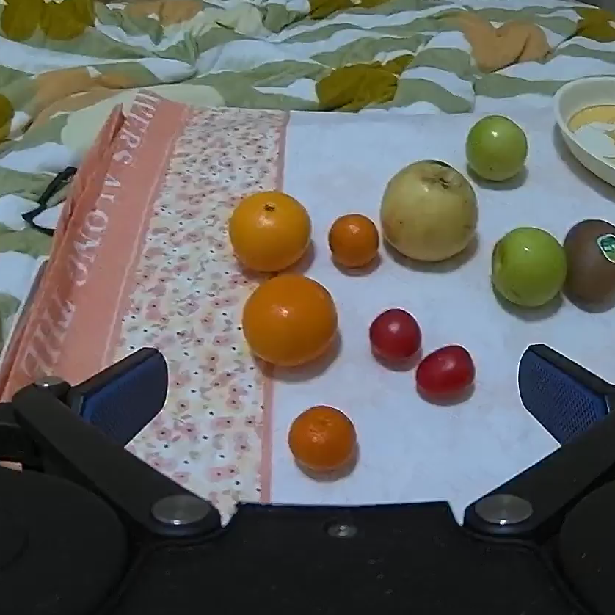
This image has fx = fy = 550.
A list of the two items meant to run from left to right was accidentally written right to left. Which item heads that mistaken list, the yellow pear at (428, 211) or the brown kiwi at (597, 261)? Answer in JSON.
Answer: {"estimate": "the brown kiwi"}
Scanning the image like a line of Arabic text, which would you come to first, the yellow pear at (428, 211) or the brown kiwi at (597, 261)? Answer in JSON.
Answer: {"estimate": "the brown kiwi"}
